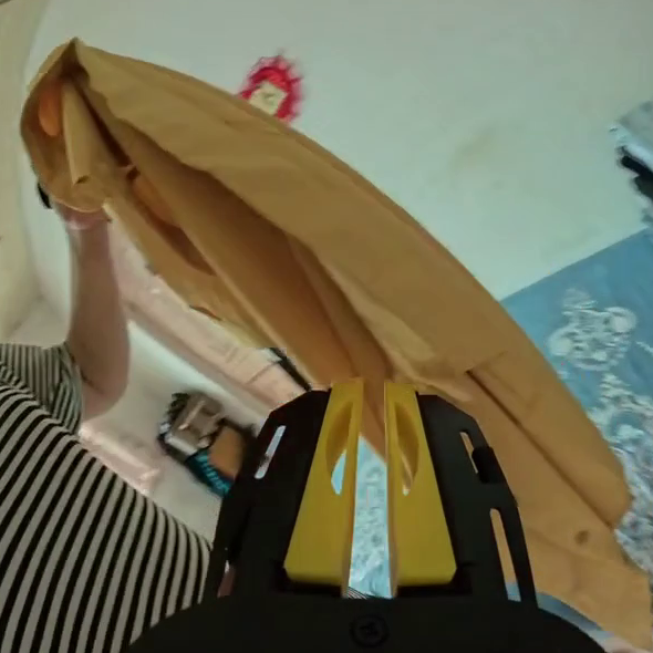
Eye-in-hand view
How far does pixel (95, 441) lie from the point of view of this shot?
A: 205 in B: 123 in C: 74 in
B

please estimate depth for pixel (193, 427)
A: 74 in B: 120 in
B

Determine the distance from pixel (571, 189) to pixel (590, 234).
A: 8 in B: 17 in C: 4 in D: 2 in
A

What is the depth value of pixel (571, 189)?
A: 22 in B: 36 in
B

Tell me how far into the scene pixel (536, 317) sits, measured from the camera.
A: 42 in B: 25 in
A

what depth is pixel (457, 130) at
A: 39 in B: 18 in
A

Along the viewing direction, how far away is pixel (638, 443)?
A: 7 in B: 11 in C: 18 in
C

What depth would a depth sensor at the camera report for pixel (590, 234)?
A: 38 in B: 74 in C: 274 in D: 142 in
A

